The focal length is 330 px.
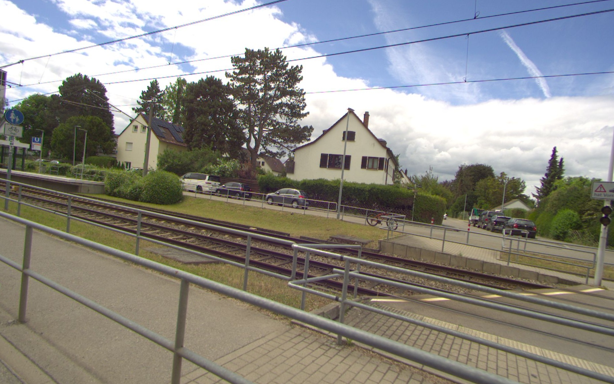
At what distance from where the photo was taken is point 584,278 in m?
10.8

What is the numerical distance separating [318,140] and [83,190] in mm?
21611

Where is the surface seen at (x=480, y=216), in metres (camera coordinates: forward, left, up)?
(37.47, -19.96, -2.67)

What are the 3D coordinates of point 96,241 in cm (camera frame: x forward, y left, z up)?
(699, 452, -103)

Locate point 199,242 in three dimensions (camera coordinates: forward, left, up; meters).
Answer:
(10.86, 3.58, -1.61)

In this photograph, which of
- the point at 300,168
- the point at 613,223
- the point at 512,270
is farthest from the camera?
the point at 300,168

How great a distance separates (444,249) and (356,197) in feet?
50.0

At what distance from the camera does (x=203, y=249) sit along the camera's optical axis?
357 inches

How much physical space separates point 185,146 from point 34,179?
87.0ft

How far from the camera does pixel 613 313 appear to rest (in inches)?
271

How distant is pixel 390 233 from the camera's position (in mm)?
15478

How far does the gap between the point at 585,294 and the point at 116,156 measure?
193ft

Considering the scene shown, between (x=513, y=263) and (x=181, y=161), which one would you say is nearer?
(x=513, y=263)

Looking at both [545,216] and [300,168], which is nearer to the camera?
[545,216]

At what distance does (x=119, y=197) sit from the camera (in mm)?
25128

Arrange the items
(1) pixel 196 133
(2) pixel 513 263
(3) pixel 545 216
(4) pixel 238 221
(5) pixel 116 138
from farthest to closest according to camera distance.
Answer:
(5) pixel 116 138 > (1) pixel 196 133 > (3) pixel 545 216 > (4) pixel 238 221 > (2) pixel 513 263

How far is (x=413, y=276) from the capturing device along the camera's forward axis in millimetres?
9068

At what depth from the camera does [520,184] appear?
59.6 metres

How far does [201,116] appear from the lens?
4525cm

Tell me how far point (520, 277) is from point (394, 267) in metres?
4.14

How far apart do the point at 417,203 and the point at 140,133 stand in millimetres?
43892

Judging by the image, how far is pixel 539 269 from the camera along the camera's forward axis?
37.4ft

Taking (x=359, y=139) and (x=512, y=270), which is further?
(x=359, y=139)
